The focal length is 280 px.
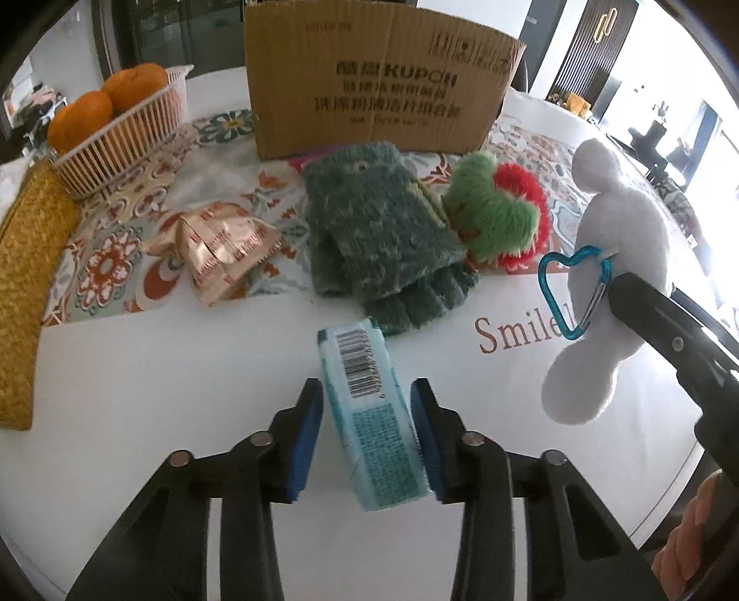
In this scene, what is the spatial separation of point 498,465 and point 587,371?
0.064 metres

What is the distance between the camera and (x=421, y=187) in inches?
6.33

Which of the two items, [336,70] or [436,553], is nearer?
[436,553]

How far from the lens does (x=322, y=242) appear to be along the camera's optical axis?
160 mm

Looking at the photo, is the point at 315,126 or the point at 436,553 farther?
the point at 315,126

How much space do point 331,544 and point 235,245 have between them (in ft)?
0.586

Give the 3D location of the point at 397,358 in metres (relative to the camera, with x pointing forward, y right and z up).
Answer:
(0.159, 0.018, -0.025)

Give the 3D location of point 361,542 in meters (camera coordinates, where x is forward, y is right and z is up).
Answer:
(0.113, -0.002, -0.119)

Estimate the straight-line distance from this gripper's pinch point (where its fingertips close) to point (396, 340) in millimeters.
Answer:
43

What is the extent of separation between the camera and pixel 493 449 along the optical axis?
69mm

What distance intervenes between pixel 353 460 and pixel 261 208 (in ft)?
0.616

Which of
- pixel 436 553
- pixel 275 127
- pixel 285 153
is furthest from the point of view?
pixel 285 153

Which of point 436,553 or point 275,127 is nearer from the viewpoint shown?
point 436,553

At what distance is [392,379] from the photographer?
9.7 cm

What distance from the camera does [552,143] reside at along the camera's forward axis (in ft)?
1.142

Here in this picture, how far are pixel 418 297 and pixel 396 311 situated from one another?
0.016m

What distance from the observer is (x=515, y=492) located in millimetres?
60

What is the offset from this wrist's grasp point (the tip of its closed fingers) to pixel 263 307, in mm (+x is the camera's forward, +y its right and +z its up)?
(33, -62, 39)

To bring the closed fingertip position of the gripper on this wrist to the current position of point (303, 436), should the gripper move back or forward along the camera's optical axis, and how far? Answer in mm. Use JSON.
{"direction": "back", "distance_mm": 50}

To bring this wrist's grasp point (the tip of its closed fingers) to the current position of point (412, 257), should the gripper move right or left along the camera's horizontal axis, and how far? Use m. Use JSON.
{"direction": "right", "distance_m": 0.025}

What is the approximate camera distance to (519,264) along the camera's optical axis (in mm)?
203

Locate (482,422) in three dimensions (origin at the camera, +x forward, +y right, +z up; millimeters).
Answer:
(148, 68, -63)

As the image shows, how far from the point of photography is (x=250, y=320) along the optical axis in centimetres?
15.9

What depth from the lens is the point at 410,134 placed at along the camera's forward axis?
22.7 centimetres

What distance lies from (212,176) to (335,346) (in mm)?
219

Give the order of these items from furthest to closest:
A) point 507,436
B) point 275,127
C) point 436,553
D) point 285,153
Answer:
point 285,153
point 275,127
point 507,436
point 436,553

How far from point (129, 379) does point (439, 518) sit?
20.4cm
